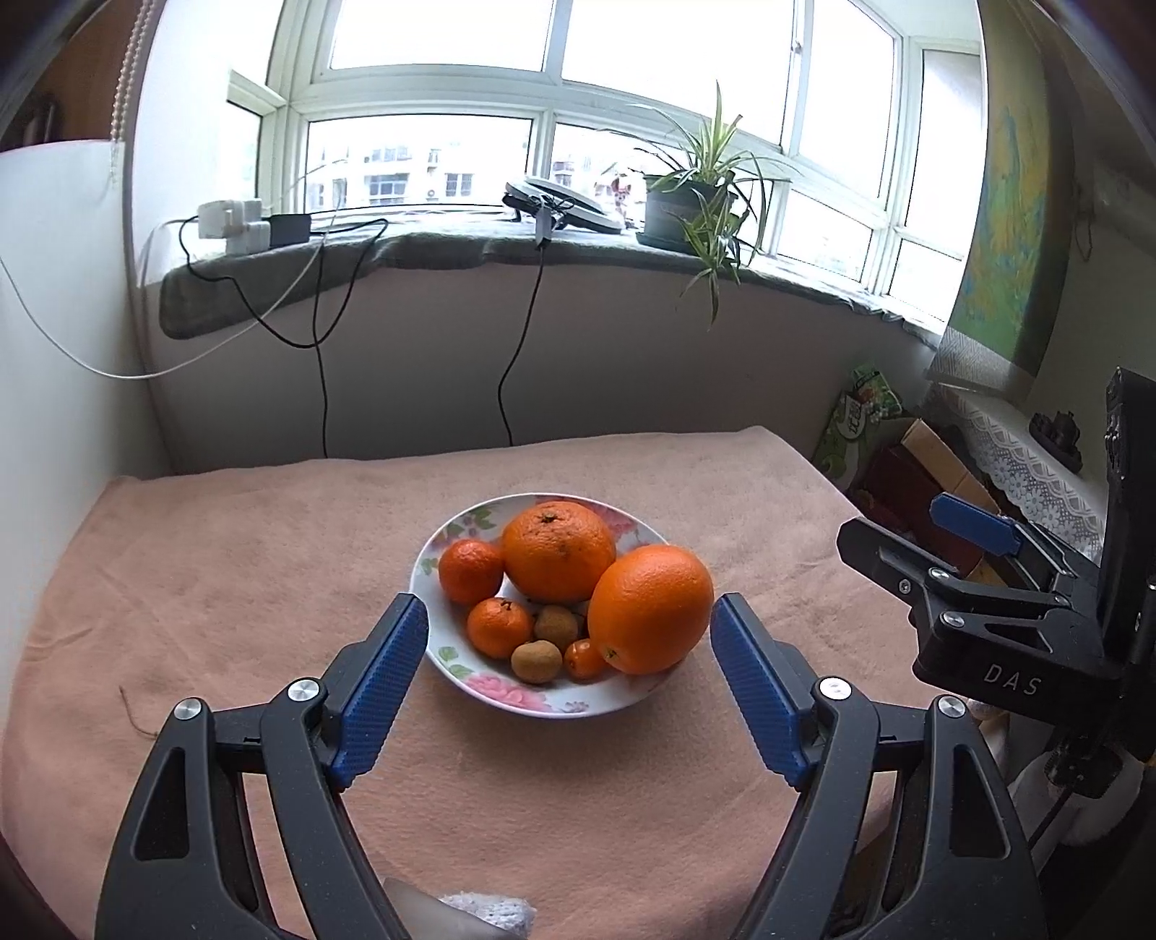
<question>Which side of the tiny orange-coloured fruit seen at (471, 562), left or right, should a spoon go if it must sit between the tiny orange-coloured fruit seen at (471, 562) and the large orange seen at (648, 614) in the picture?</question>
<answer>right</answer>
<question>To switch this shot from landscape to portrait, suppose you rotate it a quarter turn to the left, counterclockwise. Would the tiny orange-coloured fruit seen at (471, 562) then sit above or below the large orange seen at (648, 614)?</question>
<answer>below</answer>
